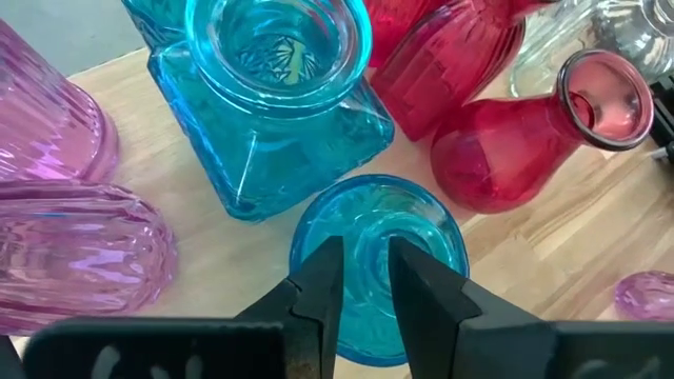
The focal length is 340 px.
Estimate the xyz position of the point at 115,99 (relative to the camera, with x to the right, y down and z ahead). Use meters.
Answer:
(-0.129, -0.054, 0.195)

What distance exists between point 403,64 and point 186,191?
5.55 inches

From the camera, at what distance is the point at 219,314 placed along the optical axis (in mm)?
183

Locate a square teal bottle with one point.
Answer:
[263, 96]

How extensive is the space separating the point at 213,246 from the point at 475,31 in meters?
0.171

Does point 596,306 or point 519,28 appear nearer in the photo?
point 519,28

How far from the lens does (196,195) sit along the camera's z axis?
193 mm

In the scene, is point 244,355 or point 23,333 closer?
point 244,355

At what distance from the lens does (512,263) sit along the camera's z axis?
1.257 feet

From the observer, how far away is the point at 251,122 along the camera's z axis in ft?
0.346

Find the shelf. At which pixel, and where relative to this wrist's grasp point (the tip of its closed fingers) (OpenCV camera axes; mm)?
[211,274], offset (-80, 26, 77)

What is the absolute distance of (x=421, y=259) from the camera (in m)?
0.087

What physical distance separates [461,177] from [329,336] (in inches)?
6.01

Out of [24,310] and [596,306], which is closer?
[24,310]

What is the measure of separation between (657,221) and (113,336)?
0.590m

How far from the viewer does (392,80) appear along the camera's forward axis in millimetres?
201

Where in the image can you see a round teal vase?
(431, 238)

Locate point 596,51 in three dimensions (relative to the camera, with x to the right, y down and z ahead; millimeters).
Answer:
(104, -57, 136)

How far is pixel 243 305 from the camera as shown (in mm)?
186

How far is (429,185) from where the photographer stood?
0.222m
